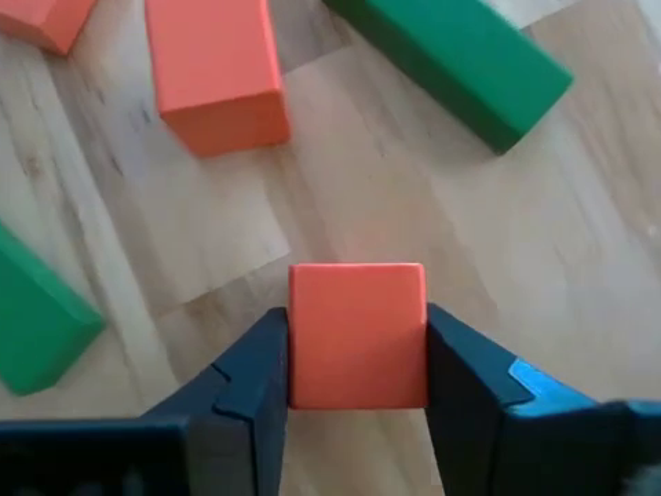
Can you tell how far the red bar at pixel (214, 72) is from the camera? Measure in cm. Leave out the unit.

10.5

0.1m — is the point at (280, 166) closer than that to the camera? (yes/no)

no

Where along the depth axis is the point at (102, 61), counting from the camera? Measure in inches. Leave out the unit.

5.4

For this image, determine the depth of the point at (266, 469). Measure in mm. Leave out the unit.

79

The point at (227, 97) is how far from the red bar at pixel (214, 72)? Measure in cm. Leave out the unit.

0.7

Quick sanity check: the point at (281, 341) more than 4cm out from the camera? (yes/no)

yes

